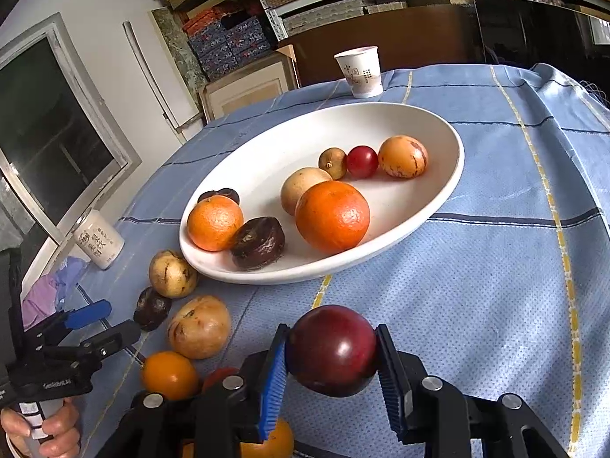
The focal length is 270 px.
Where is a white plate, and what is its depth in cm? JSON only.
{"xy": [256, 169], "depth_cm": 29.6}
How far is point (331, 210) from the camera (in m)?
0.153
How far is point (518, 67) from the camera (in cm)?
67.4
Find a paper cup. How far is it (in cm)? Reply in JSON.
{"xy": [357, 63], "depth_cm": 34.4}
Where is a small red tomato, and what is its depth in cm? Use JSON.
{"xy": [362, 161], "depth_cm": 21.2}
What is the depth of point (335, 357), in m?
0.096
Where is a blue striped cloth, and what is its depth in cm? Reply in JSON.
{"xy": [542, 285], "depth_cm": 12.6}
